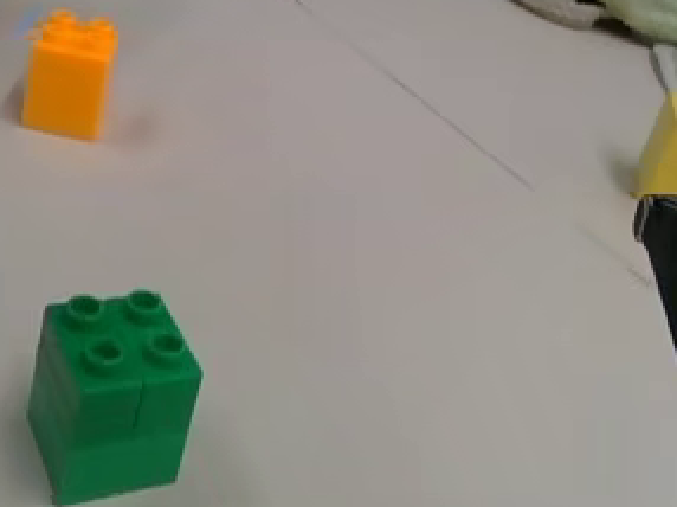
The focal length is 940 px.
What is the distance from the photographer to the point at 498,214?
407 millimetres

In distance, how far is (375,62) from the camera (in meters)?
0.523

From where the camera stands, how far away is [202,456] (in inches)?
9.68

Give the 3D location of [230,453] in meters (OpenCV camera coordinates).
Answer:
(-0.028, 0.052, 0.249)

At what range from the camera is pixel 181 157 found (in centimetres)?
37.0

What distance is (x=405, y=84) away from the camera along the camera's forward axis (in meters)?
0.506

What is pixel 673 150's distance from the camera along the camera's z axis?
44.6cm

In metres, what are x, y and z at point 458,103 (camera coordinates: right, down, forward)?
(0.065, -0.082, 0.503)

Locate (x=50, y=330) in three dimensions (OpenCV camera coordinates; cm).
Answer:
(-6.8, 1.8, 21.9)

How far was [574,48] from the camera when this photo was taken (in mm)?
656

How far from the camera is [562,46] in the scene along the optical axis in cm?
65.3

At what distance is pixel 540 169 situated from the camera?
1.507 ft
